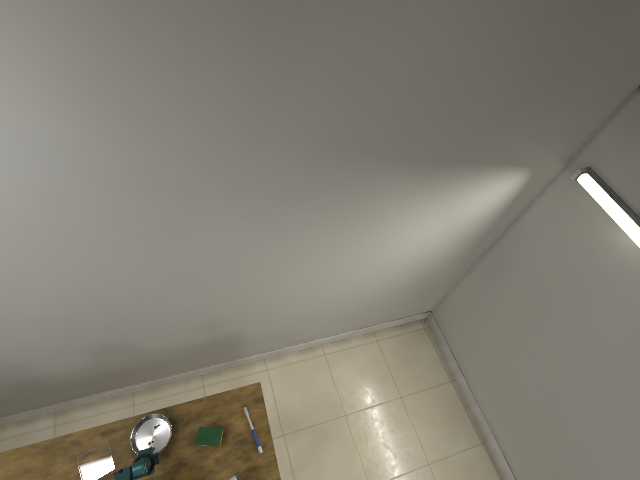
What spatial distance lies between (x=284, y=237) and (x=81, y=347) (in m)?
1.046

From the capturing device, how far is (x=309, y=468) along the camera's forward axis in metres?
2.128

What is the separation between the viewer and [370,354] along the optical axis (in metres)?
2.586

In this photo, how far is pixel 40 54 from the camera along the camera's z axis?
674 mm

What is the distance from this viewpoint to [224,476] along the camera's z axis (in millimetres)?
1422

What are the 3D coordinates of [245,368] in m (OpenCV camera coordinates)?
(-0.485, 0.836, 2.398)

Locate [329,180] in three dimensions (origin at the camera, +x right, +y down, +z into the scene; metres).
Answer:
(0.031, -0.194, 1.203)

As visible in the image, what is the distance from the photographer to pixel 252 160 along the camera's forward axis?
1.034 metres

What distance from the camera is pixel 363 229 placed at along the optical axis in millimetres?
1517

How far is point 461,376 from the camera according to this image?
250.5 centimetres

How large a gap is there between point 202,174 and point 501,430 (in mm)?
2297

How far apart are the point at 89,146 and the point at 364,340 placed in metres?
2.191

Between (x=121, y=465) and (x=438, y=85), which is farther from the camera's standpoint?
(x=121, y=465)

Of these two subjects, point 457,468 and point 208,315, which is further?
point 457,468

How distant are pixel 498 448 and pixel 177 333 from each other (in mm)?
2028

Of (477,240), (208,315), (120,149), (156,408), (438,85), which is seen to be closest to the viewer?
(120,149)

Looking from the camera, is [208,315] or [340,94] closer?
[340,94]

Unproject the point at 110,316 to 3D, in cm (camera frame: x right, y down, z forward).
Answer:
(-83.7, 30.6, 147.2)

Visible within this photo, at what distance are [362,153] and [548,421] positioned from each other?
1.751 meters

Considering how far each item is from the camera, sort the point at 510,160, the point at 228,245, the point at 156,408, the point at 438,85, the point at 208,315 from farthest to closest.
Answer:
the point at 156,408
the point at 208,315
the point at 510,160
the point at 228,245
the point at 438,85

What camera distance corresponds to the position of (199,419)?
1521 mm

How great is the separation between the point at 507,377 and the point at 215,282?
1734mm

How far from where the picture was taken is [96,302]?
4.477ft
